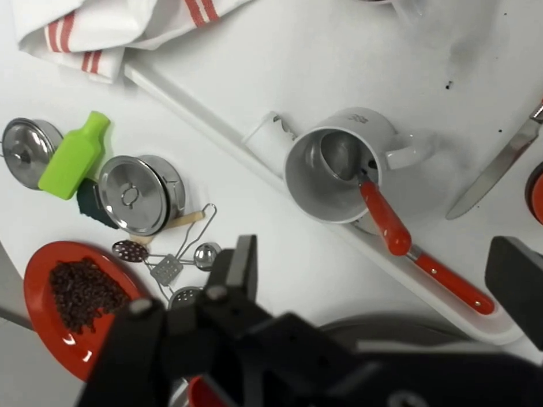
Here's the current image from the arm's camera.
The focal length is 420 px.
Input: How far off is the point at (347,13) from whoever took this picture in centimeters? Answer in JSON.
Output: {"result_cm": 38.2}
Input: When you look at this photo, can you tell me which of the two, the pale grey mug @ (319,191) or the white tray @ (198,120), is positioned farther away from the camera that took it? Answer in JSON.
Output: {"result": "white tray"}
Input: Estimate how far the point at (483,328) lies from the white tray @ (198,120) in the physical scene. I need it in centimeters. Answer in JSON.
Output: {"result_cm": 36.2}
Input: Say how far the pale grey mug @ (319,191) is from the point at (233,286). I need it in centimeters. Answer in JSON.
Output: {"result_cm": 28.3}
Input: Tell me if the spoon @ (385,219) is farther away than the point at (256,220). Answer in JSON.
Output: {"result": false}
